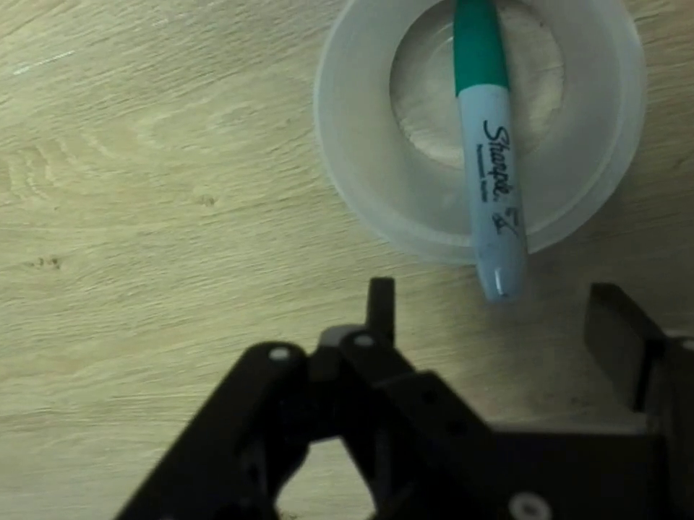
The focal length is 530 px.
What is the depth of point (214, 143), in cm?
29.7
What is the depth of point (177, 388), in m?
0.383
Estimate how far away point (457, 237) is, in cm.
22.5
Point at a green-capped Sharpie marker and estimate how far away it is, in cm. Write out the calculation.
Pixel: (482, 80)
Opposite edges: (464, 152), (515, 146)
Size in pixels = sqrt((515 - 464)^2 + (152 - 146)^2) = 51 px
Physical size ≈ 2.1 cm
Depth = focal length * physical size / size in pixels = 530 * 2.1 / 51 = 21.8 cm
